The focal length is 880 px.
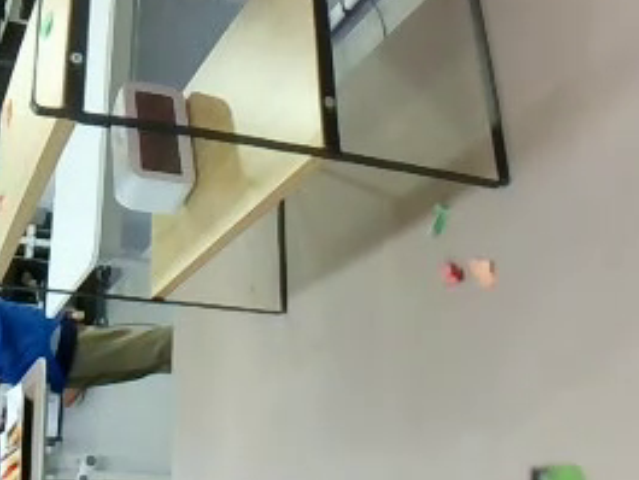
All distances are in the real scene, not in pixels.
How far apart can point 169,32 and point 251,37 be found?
2525mm

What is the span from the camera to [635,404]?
0.516 meters

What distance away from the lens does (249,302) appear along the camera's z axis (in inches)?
41.18

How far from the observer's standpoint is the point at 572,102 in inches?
23.72

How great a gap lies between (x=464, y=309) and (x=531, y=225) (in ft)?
0.317

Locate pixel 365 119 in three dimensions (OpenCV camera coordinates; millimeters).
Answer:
(47, -117, 854)

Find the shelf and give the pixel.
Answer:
(264, 66)

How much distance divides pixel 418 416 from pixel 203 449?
0.483 metres

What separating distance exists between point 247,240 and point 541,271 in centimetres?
53.3

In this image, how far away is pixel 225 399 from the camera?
1.080m

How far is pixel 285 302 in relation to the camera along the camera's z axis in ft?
3.175

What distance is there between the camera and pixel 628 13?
1.833 ft

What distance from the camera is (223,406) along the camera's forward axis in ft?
3.567

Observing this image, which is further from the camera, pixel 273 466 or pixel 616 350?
pixel 273 466

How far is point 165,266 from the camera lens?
2.821 feet

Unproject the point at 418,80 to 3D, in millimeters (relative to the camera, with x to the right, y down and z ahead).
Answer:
(91, -142, 778)

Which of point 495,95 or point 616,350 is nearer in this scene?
point 616,350
